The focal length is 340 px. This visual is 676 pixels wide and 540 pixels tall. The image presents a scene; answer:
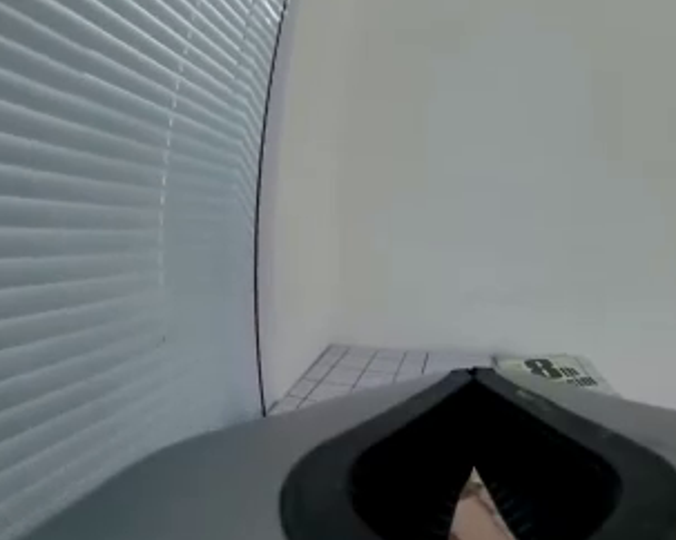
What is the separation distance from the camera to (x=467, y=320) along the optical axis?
723 mm

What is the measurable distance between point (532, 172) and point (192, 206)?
646mm

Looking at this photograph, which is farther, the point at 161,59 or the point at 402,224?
the point at 402,224

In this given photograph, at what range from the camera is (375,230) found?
0.77m

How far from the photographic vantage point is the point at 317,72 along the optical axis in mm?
632

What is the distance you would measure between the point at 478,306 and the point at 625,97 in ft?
2.06

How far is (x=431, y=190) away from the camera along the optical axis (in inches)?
28.00

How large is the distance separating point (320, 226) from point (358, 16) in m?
0.54

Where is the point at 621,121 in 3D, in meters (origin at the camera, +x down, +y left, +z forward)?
(-0.336, -0.633, 0.535)

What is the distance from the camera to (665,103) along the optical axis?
1.578 ft

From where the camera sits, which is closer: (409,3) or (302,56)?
(302,56)

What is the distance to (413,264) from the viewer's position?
2.453ft

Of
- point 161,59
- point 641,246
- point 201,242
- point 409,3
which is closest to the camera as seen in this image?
point 161,59

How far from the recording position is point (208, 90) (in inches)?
16.18

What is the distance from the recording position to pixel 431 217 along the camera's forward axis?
71.9 centimetres

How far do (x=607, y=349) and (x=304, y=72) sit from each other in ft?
2.95

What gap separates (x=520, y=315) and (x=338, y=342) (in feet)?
1.41

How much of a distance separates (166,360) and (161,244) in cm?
13.1

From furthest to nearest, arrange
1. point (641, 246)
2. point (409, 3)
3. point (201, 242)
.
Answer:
point (409, 3), point (641, 246), point (201, 242)

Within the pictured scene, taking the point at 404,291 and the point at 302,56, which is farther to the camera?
the point at 404,291

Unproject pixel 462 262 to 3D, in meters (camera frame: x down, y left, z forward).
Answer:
(-0.013, -0.271, 0.710)

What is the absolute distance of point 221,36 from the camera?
0.40m

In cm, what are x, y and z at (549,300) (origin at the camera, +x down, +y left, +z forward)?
(8.3, -46.1, 65.4)
